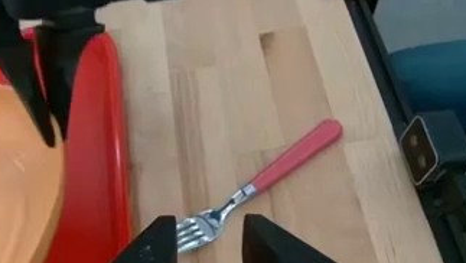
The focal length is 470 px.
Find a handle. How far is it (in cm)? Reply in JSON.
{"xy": [325, 133], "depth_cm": 39.8}
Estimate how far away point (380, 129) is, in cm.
39.8
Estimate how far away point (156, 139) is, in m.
0.432
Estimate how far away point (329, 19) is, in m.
0.463
